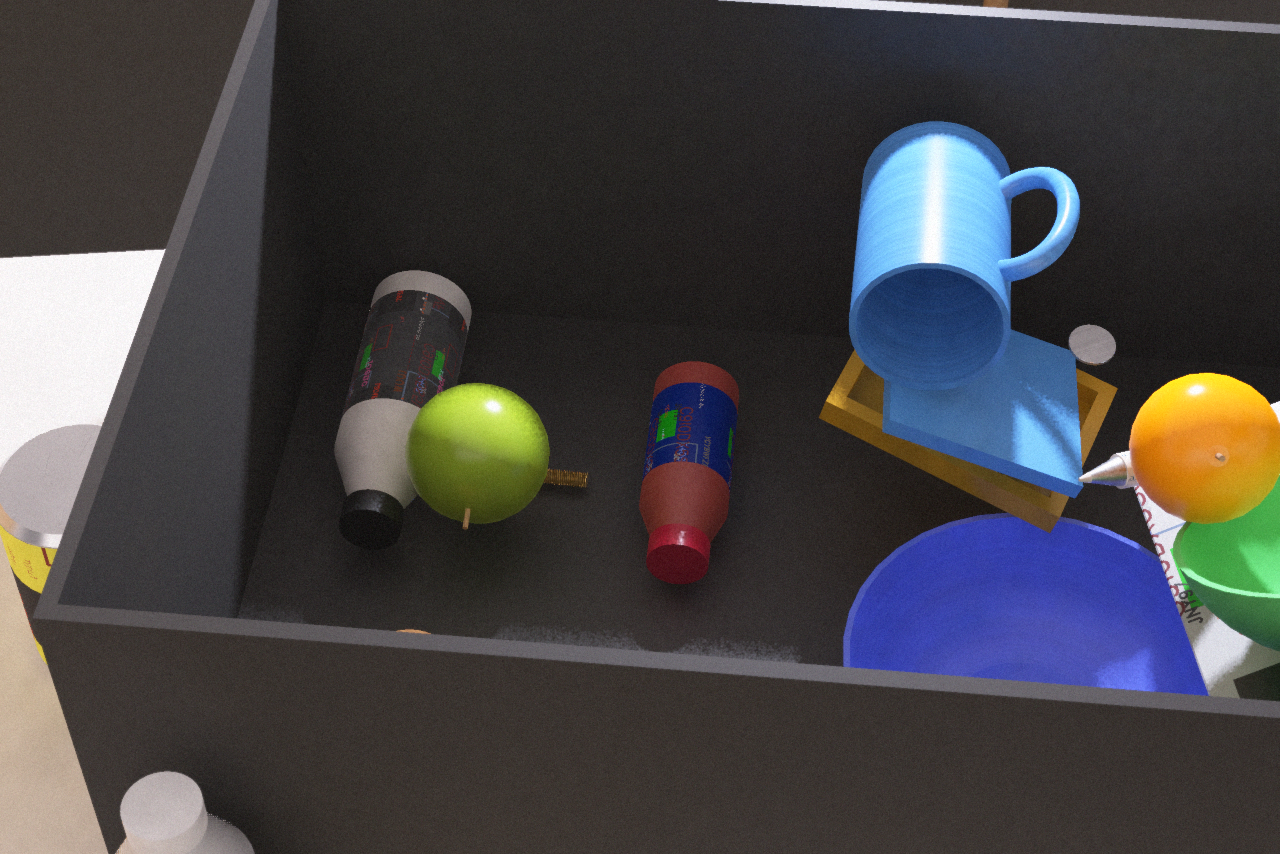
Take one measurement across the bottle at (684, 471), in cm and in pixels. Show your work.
Actual size ≈ 4.2 cm
Opposite edges: (644, 467), (730, 477)
Apparent size = sqrt((730 - 644)^2 + (477 - 467)^2) = 87 px
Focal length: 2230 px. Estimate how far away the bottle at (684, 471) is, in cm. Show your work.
Depth = focal length * actual size / apparent size = 2230 * 4.2 / 87 = 107.7 cm
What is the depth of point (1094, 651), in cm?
105.2
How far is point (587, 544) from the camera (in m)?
1.108
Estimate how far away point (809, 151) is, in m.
1.116
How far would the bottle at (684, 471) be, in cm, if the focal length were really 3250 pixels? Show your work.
Depth = focal length * actual size / apparent size = 3250 * 4.2 / 87 = 156.9 cm
